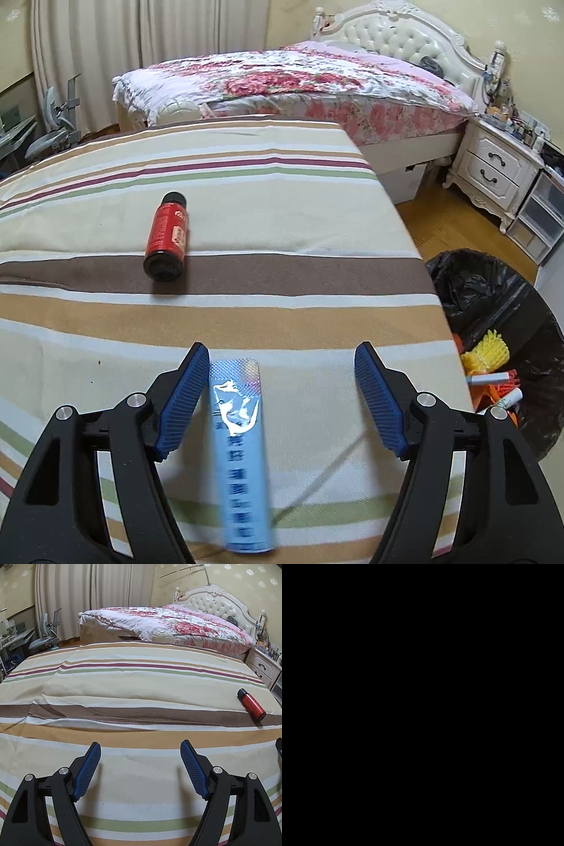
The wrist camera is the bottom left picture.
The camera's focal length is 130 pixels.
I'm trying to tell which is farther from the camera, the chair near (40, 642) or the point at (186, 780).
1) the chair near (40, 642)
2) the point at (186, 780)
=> 1)
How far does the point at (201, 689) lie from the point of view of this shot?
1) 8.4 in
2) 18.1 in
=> 1)
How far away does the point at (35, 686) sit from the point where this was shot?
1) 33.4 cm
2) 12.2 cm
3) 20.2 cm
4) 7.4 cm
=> 3)
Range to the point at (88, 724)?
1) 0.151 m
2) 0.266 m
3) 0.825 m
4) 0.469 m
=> 1)
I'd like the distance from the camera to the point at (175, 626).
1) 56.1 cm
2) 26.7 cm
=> 1)
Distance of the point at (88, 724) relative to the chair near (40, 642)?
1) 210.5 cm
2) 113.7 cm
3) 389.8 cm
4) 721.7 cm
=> 1)
